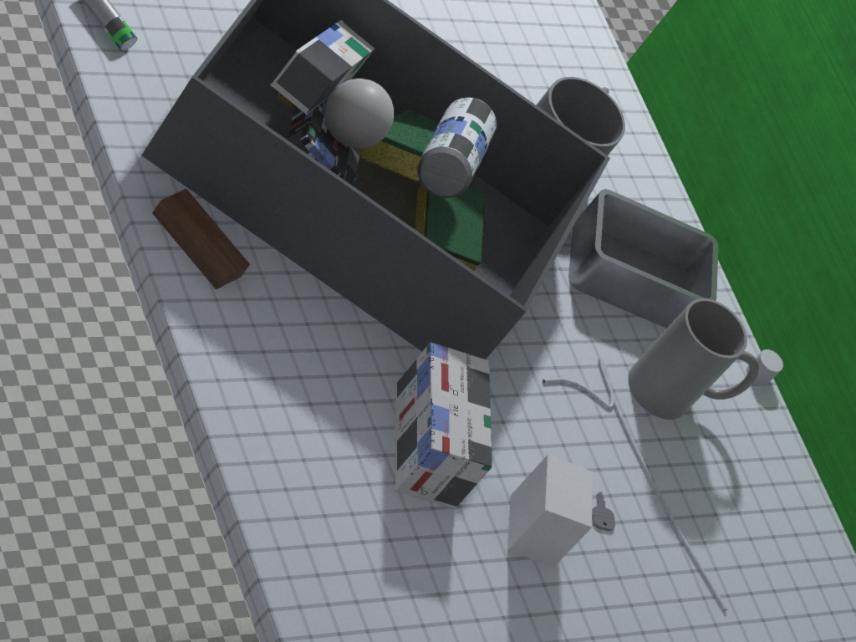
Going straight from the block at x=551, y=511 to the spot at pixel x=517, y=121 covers 0.46 metres.
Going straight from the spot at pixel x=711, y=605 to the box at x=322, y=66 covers 0.63 metres.
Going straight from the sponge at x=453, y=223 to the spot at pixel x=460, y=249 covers 0.03 metres.
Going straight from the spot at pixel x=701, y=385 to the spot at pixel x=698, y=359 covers 0.04 metres.
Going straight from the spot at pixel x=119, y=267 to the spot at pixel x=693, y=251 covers 1.03 metres.
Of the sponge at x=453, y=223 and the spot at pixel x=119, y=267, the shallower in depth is the sponge at x=453, y=223.
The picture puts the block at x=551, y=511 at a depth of 2.62 metres.
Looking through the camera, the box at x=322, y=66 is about 2.71 metres away.
